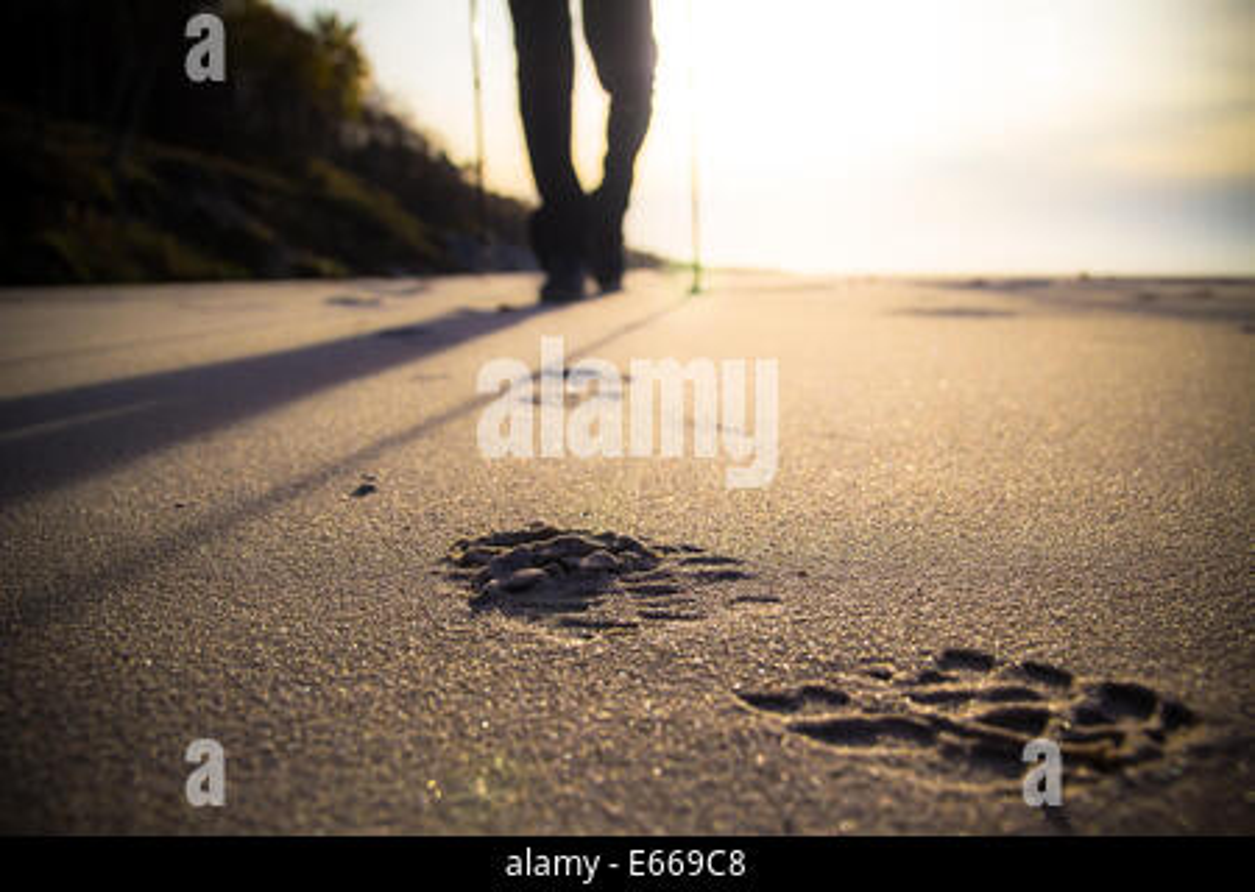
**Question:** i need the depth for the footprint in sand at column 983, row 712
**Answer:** 24.7 cm

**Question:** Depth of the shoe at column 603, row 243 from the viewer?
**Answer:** 140.4 cm

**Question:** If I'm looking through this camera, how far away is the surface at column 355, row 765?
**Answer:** 23.6 cm

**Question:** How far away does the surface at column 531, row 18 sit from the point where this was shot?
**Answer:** 102.5 cm

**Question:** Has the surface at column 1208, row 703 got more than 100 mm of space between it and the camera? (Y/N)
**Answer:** Y

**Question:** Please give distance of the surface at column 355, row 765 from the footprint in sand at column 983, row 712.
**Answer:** 17.7 cm

